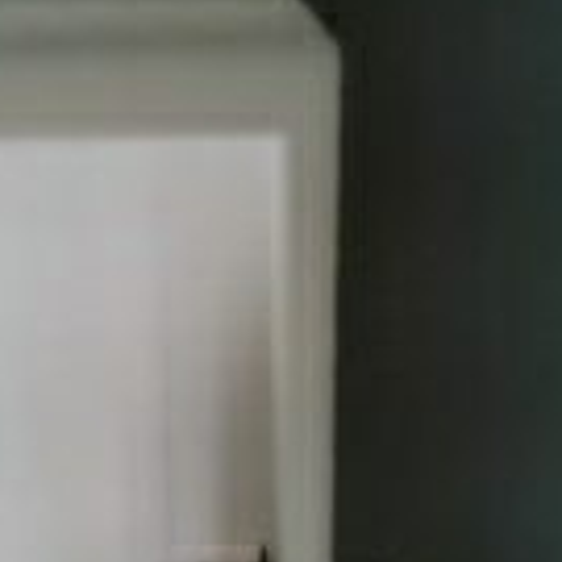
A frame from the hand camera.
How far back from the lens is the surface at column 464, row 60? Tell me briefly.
Roughly 18.5 centimetres from the viewpoint.

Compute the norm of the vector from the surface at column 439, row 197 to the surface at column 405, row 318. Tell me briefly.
Just about 2.2 centimetres.

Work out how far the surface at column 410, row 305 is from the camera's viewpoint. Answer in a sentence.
The surface at column 410, row 305 sits about 19.4 centimetres away.

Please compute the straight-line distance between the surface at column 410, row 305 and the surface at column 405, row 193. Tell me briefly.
Somewhere around 1.9 centimetres.

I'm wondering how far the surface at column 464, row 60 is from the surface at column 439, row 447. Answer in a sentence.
That's roughly 6.5 centimetres.

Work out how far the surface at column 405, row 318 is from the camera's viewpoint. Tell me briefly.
19.5 centimetres.

